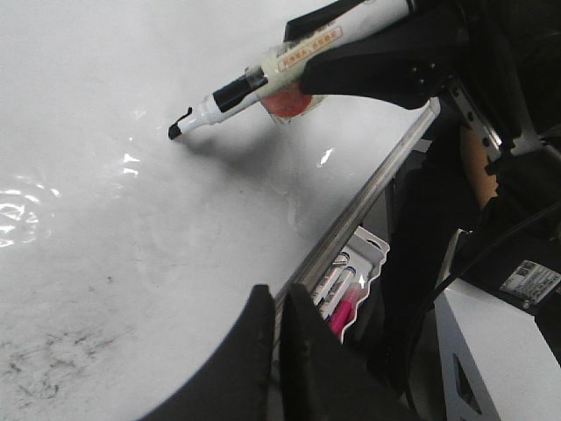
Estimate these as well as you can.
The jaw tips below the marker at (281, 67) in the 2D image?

Yes.

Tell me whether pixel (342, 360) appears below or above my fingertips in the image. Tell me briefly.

In the image, pixel (342, 360) is below the fingertips.

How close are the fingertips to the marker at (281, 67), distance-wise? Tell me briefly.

5 inches in a straight line.

